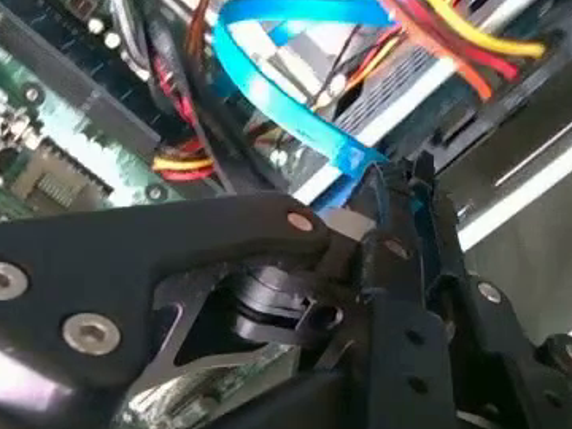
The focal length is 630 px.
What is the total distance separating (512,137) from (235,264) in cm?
9.3

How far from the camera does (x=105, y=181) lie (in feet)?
1.131

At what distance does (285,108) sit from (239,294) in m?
0.071

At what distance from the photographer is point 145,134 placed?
0.314 m

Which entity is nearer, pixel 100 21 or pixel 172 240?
pixel 172 240

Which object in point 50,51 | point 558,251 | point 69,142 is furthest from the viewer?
point 69,142

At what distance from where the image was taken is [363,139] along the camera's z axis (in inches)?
6.75

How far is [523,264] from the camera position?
0.253 metres

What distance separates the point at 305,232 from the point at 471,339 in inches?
1.37

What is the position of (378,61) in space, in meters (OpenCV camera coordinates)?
(0.034, -0.056, 0.233)

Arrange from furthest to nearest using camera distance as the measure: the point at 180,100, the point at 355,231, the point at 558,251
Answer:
the point at 180,100
the point at 558,251
the point at 355,231

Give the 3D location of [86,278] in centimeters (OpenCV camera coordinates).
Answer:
(-2.4, 0.8, 7.9)

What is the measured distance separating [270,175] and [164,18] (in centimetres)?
7.0

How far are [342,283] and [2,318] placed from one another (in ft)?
0.195

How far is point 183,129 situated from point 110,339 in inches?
8.91

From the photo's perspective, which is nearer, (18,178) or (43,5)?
(43,5)

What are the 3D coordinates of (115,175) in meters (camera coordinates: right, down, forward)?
(-0.088, -0.020, 0.342)

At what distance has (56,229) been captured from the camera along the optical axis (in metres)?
0.085

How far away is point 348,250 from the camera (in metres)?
0.118

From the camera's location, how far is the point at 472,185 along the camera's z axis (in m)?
0.167

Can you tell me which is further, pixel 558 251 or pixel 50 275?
pixel 558 251

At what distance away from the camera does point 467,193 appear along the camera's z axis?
6.62 inches

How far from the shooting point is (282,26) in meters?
0.253
